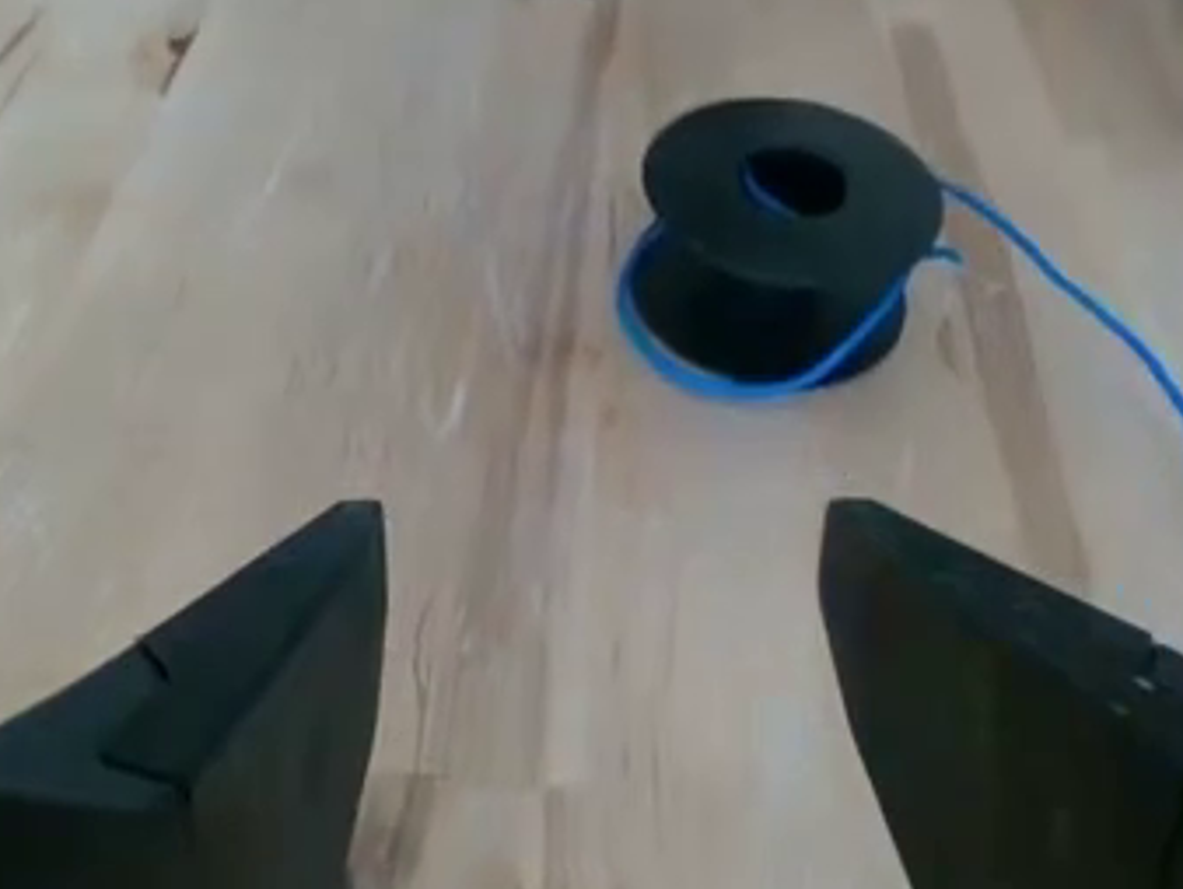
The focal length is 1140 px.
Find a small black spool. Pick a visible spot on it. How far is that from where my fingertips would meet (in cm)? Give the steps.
Where the fingertips would meet: pixel (611, 565), depth ≈ 10.9 cm
Small black spool: pixel (792, 194), depth ≈ 26.6 cm
Forward = object depth - fingertip depth = 26.6 - 10.9 = 15.7 cm
Right of the fingertips ≈ 5.8 cm
Down from the fingertips ≈ -6.0 cm
Distance = √(forward² + right² + down²) = √(15.7² + 5.8² + (-6.0)²) = 17.8 cm
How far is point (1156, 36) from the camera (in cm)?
36.3
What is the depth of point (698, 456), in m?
0.244
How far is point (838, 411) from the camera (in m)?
0.254
